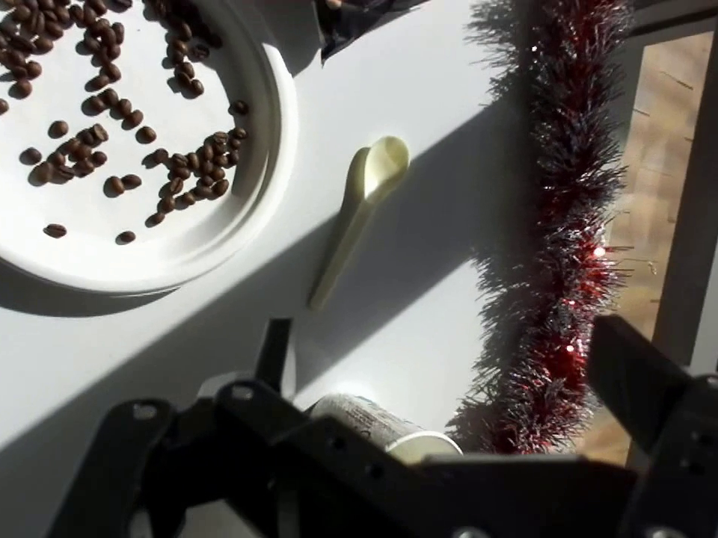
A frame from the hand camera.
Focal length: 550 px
Input: Can you measure point (9, 149) to the spoon at pixel (348, 232)? Don't use digits.
Output: two hundred twenty-eight millimetres
Input: So how far away from us is point (609, 229) in this picture? Don't use digits.
Output: five hundred thirty-three millimetres
Input: Is it the case that point (216, 506) is closer to the camera than point (9, 149)? Yes or no?
Output: no
Input: In this picture, how far from the camera is the spoon at pixel (348, 232)? Don't use digits.
Output: four hundred twenty-three millimetres
Input: Which one is deeper in the image, point (568, 255) or point (418, 58)?
Output: point (568, 255)
Input: What is the depth value of point (488, 444)? Don't use digits.
Output: five hundred twenty-four millimetres
